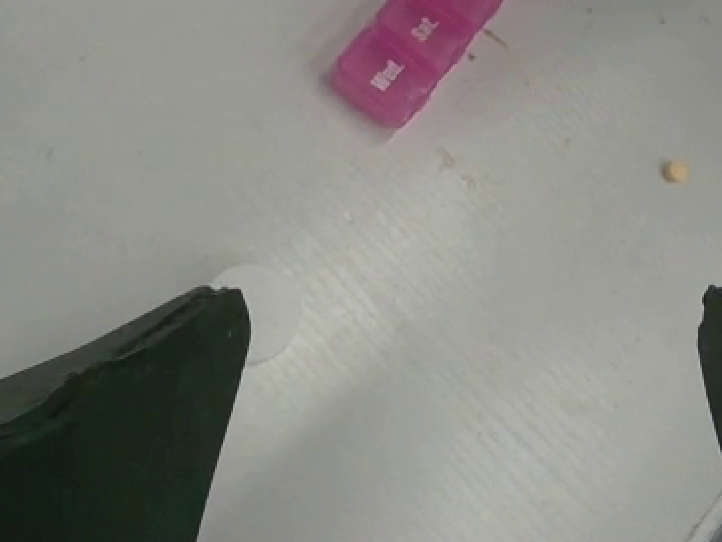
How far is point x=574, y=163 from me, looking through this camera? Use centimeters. 36.4 cm
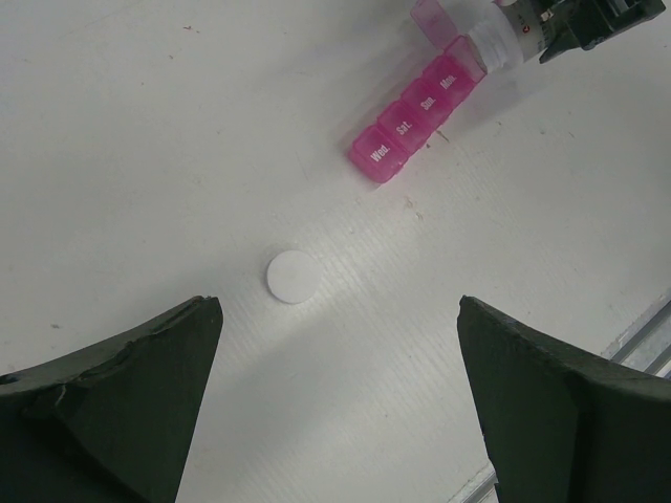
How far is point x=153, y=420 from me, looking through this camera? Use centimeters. 9.9 cm
